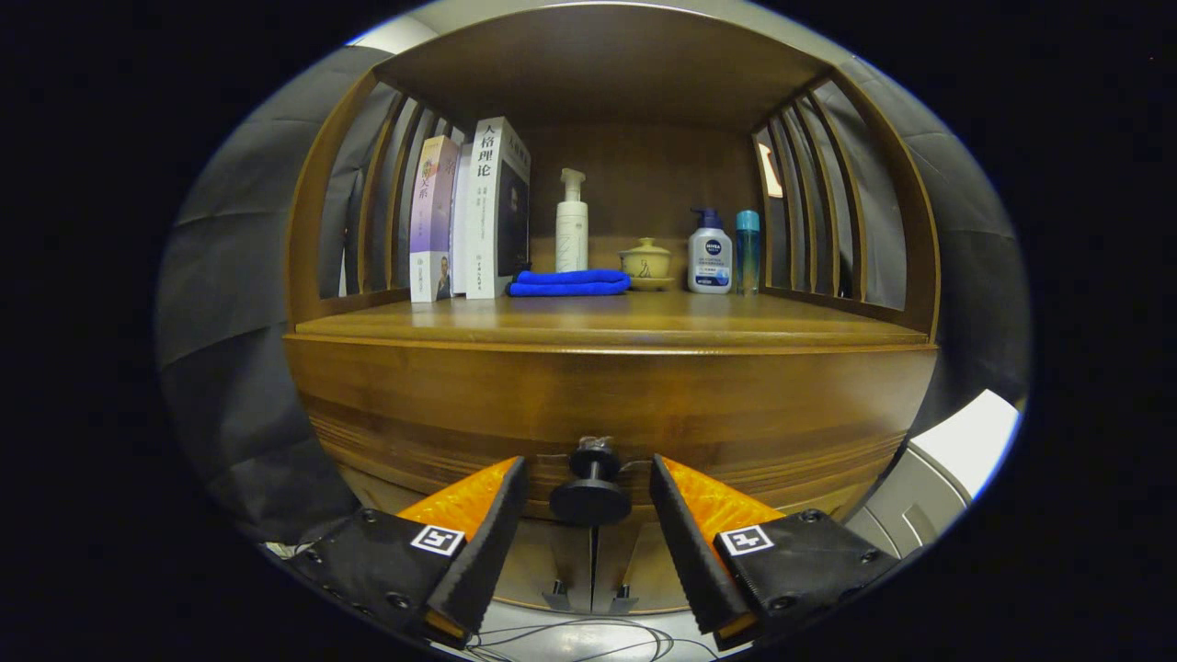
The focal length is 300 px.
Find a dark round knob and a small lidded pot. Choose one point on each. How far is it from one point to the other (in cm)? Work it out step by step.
Dark round knob: at (590, 496), depth ≈ 11.4 cm
Small lidded pot: at (646, 263), depth ≈ 38.3 cm
Difference in the image plane ≈ 20.9 cm
Depth difference = 38.3 - 11.4 = 26.9 cm
Distance = √(difference in the image plane² + depth difference²) = √(20.9² + 26.9²) = 34.1 cm
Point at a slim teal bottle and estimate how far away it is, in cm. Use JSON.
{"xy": [748, 248], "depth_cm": 37.1}
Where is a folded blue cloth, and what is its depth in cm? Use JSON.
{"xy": [568, 282], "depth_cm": 32.6}
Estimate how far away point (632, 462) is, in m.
0.154
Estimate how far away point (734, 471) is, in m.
0.158
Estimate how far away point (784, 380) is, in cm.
14.4
